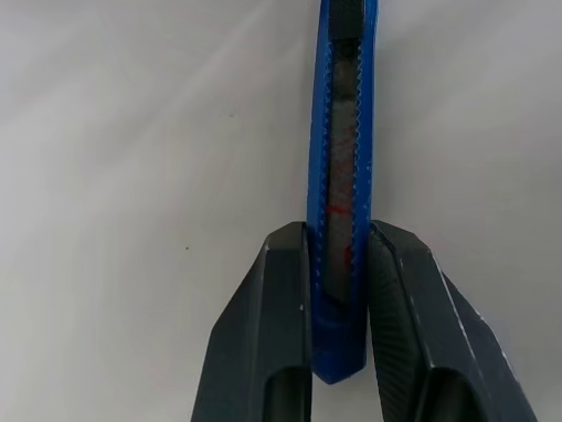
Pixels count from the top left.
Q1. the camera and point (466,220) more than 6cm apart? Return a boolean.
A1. true

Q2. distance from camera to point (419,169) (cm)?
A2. It's about 10.9cm away.

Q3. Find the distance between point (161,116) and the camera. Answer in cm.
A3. Looks like 13.1cm.

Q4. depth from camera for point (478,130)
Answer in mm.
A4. About 108mm from the camera.

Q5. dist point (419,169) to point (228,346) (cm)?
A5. Roughly 6.9cm.

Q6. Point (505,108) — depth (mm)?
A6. Roughly 108mm from the viewpoint.

